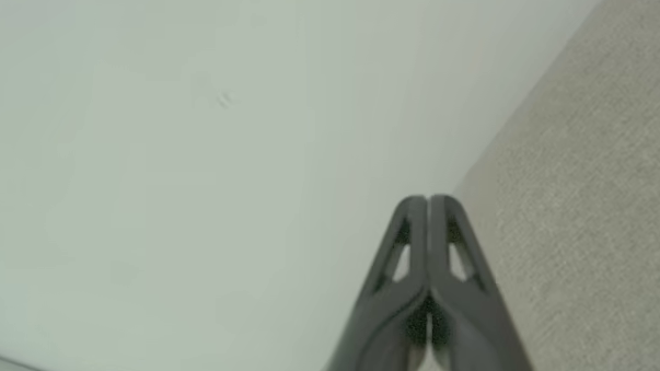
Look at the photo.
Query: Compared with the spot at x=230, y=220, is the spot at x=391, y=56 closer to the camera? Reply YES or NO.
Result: YES
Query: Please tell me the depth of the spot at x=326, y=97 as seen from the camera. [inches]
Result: The distance between the lens and the spot at x=326, y=97 is 26.3in.
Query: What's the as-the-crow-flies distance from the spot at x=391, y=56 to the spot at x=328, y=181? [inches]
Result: In the real scene, the spot at x=391, y=56 and the spot at x=328, y=181 are separated by 7.7in, point to point.
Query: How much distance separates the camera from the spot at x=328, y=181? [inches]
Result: From where the picture was taken, the spot at x=328, y=181 is about 28.9in away.
